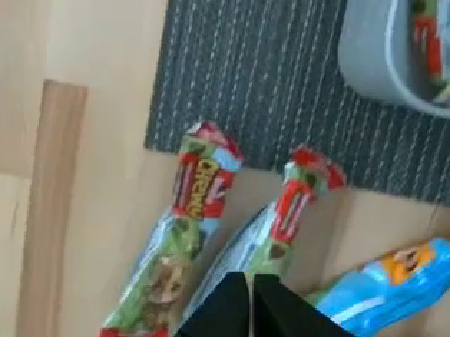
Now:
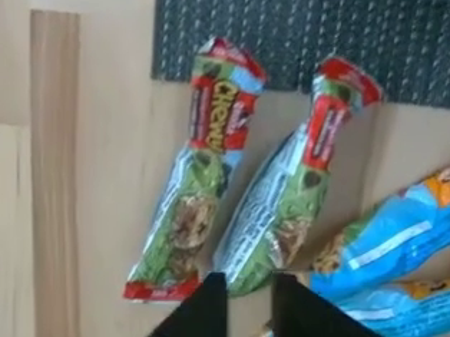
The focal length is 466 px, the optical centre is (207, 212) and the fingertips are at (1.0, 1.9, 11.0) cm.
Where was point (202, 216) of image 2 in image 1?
[176, 275]
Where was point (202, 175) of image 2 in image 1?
[180, 239]
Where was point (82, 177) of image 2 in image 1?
[72, 228]
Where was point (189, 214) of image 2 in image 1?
[165, 273]
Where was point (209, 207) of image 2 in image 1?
[184, 268]
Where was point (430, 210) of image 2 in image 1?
[383, 286]
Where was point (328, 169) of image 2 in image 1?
[292, 244]
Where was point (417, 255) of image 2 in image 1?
[370, 327]
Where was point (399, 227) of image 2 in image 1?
[354, 299]
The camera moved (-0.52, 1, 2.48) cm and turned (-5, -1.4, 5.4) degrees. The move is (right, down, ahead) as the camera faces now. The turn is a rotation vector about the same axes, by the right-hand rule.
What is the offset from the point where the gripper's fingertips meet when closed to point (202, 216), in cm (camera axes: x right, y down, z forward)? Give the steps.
Match in image 1: (176, 275)
Lens distortion: small
Corrected for the turn = (176, 275) rotated by (5, 1.4, -5.4) degrees = (192, 236)
Shift in y = 236 − 216 = 20 px
Pixels from centre = 236 − 212 = 24 px
Depth = (focal length × move down − pixels from centre × move ahead) / shift = (466 × 1 − 24 × 2.48) / 20 = (466 − 59.52) / 20 = 406.48 / 20 = 20.3 cm
Right of the camera = (x − centre x) × depth / focal length = (202 − 207) × 20.3 / 466 = -0.2 cm
Down from the camera = (y − centre y) × depth / focal length = (216 − 212) × 20.3 / 466 = 0.2 cm
Offset = (right, down, depth) − fingertips = (-0.2, 0.2, 20.3) − (1.0, 1.9, 11.0) = (-1.2, -1.7, 9.3) cm
Would closing now pinch that exact spot? no
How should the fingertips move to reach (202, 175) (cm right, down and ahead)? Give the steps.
Match in image 1: (180, 239)
Lens distortion: small
Corrected for the turn = (180, 239) rotated by (5, 1.4, -5.4) degrees = (192, 200)
Shift in y = 200 − 175 = 25 px
Pixels from centre = 200 − 212 = -12 px
Depth = (focal length × move down − pixels from centre × move ahead) / shift = (466 × 1 − (-12) × 2.48) / 25 = (466 − (-29.76)) / 25 = 495.76 / 25 = 19.8 cm
Right of the camera = (x − centre x) × depth / focal length = (202 − 207) × 19.8 / 466 = -0.2 cm
Down from the camera = (y − centre y) × depth / focal length = (175 − 212) × 19.8 / 466 = -1.6 cm
Offset = (right, down, depth) − fingertips = (-0.2, -1.6, 19.8) − (1.0, 1.9, 11.0) = (-1.2, -3.5, 8.8) cm
Would closing now pinch that exact spot? no
